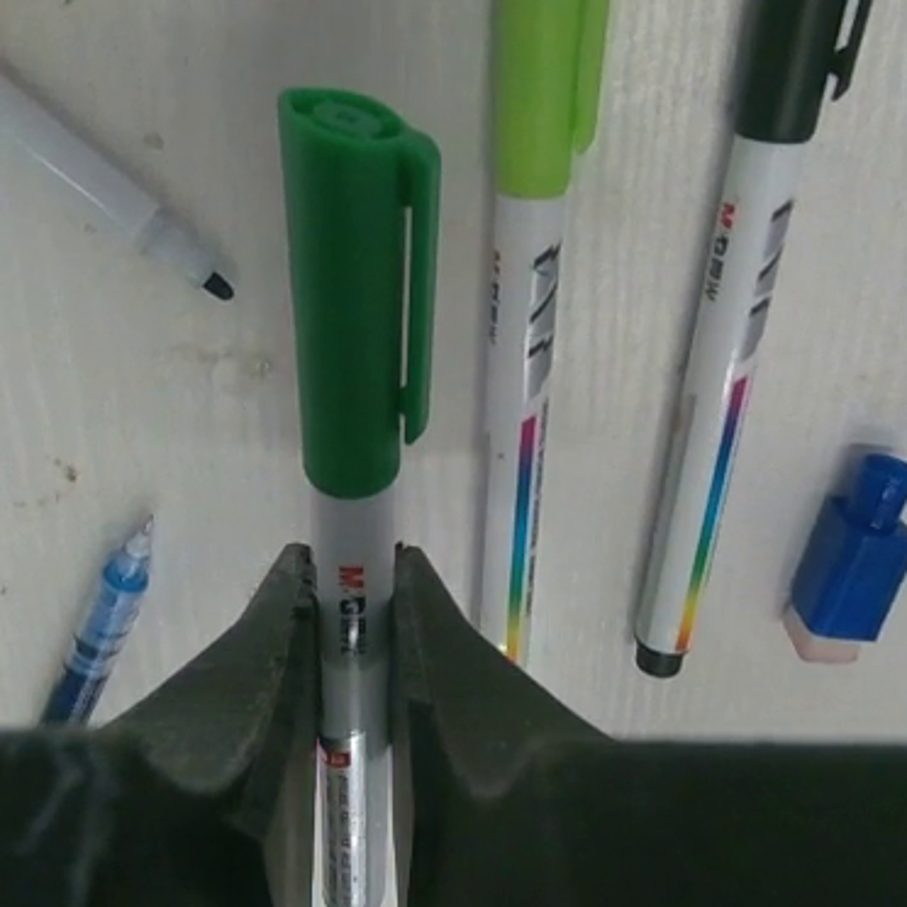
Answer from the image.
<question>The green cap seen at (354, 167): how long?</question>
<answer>~41 millimetres</answer>
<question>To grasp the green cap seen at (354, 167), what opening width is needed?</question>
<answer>~13 millimetres</answer>
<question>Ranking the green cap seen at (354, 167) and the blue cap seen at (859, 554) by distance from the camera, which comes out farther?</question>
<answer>the blue cap</answer>
